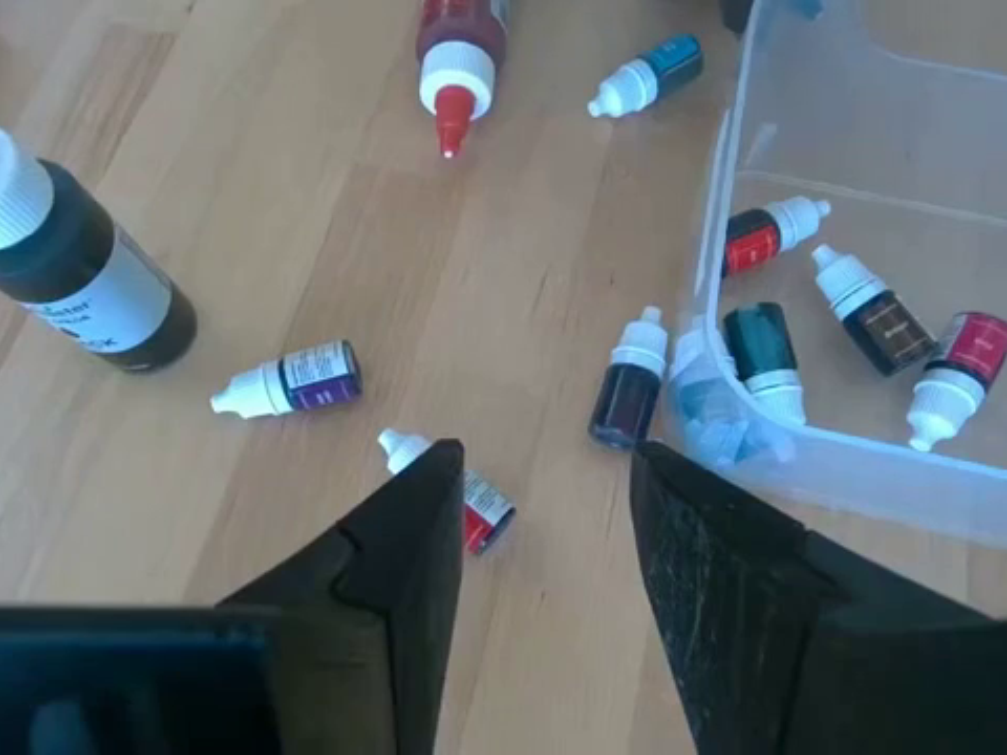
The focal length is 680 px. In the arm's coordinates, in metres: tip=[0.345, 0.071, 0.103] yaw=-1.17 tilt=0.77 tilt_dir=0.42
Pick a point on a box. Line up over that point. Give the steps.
Box: at (861, 305)
Where the gripper would land: (519, 583)
Error right in the image ≈ 0.112 m
Error up in the image ≈ 0.086 m
Image right, in the arm's axes = (cos(yaw), sin(yaw)) = (cos(-1.17), sin(-1.17)) = (0.390, -0.921)
Image up, in the arm's axes = (-sin(yaw), cos(yaw)) = (0.921, 0.390)
Move = error right · image right + error up · image up = 0.112 · (0.390, -0.921) + 0.086 · (0.921, 0.390) = (0.123, -0.070) m
New position = tip + move = (0.345, 0.071) + (0.123, -0.070) = (0.468, 0.001) m
Length of the move = √(0.123² + (-0.070)²) = 0.142 m
Lined up already (within 0.02 m)? 0.142 ≥ 0.02, so no
